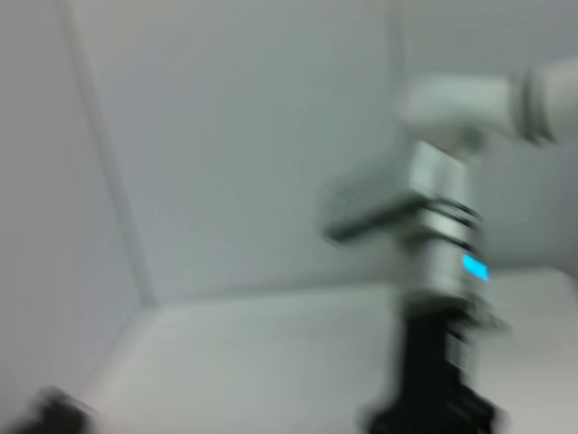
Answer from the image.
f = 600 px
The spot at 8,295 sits 599mm from the camera.
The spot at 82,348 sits 729mm from the camera.
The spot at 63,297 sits 691mm from the camera.
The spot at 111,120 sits 769mm from the camera.
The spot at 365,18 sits 704mm from the camera.
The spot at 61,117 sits 712mm from the camera.
